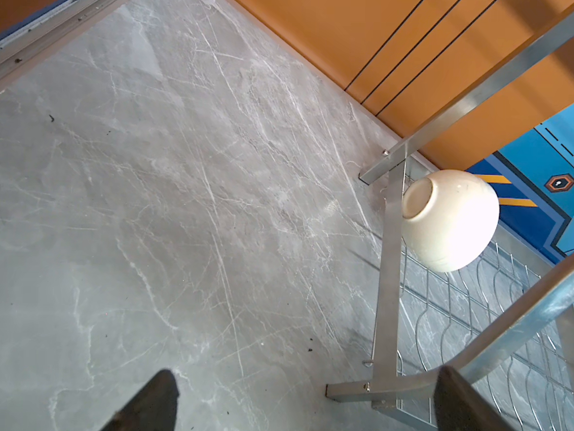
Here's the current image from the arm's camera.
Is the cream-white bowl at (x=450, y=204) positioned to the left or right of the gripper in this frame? right
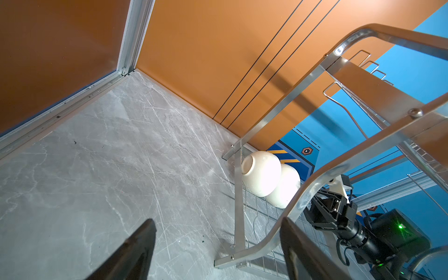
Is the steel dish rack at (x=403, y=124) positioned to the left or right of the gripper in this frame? right
